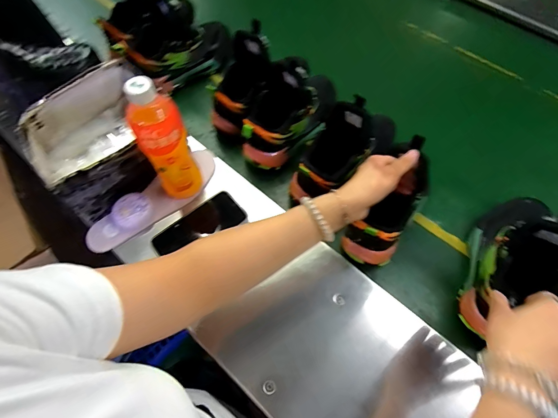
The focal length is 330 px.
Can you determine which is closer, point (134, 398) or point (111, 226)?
point (134, 398)

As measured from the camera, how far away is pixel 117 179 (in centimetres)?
51.2

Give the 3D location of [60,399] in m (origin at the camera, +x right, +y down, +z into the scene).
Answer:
(-0.128, 0.111, 0.192)

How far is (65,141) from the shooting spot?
0.549 m

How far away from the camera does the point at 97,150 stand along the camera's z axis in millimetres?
569

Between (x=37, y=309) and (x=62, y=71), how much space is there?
1.621ft

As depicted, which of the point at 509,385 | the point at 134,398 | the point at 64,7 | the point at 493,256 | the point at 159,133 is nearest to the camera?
the point at 134,398

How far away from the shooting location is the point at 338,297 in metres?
0.484

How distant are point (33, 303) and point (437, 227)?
0.569m

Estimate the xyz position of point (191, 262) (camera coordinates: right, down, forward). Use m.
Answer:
(-0.097, 0.060, 0.364)

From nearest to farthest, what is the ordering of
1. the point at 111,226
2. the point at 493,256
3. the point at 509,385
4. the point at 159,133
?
1. the point at 509,385
2. the point at 159,133
3. the point at 493,256
4. the point at 111,226

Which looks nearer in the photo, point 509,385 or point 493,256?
point 509,385

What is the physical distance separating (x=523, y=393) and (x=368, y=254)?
0.819ft

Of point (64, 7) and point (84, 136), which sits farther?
point (64, 7)

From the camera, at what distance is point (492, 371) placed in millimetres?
299

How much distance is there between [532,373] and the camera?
28.6 cm

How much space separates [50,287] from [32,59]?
47.3 centimetres

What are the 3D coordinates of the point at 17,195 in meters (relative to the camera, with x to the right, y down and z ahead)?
(-0.573, -0.029, 0.719)

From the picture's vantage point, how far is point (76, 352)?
0.741 ft

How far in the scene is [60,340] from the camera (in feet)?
0.714

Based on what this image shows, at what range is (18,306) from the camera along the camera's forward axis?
0.204 metres

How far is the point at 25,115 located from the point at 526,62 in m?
1.107

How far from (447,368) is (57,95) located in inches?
30.80
